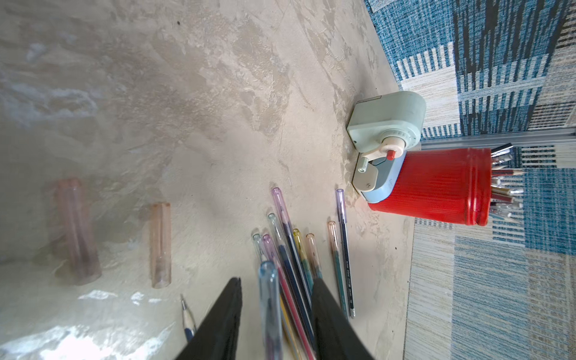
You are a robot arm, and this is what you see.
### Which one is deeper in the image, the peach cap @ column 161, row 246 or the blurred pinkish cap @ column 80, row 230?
The peach cap.

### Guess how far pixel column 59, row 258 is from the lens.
9.4 centimeters.

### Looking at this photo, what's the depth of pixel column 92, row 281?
10.2 centimeters.

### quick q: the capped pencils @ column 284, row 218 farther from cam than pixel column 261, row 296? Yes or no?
Yes.

